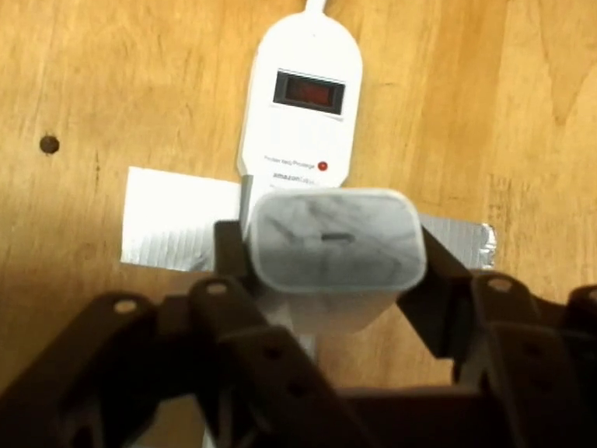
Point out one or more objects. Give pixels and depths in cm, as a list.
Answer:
- white plug-in charger block (337, 250): 14.5 cm

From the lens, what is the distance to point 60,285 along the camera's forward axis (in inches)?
10.37

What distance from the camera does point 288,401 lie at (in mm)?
82

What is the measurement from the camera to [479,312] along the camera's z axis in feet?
0.38

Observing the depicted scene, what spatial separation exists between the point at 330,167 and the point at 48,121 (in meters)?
0.14

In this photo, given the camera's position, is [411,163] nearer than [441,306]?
No

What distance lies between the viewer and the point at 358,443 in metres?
0.07

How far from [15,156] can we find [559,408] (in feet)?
0.84

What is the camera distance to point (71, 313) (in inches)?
10.35

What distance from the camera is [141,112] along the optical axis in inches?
11.02

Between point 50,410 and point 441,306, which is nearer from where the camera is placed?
point 50,410

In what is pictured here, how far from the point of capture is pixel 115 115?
0.28 meters

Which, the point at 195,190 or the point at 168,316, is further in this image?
the point at 195,190

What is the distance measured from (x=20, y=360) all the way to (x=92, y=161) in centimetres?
10.2

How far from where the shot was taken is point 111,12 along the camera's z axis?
0.924 ft

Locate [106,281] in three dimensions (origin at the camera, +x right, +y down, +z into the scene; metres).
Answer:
(-0.093, 0.028, 0.268)

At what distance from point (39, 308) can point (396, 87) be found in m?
0.21

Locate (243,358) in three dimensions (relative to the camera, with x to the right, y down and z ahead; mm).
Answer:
(-9, 22, 91)
